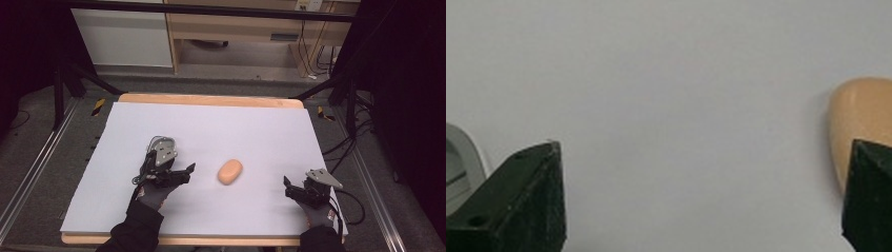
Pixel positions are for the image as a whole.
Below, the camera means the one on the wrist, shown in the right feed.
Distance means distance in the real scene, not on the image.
Prompt: I'm wondering how far point (497,22) is from point (814,214).
Response: 252 millimetres or so.

Prompt: How distant is point (774,75) from point (565,182)?
Response: I get 146 millimetres.

Prompt: Find the distance between point (814,214) and the camera.
Response: It's 214 millimetres away.

Prompt: Compute the depth of point (535,47) in camera coordinates.
Response: 300 millimetres.

Prompt: How far away from the viewer does point (836,229) sit?
Response: Approximately 209 millimetres.

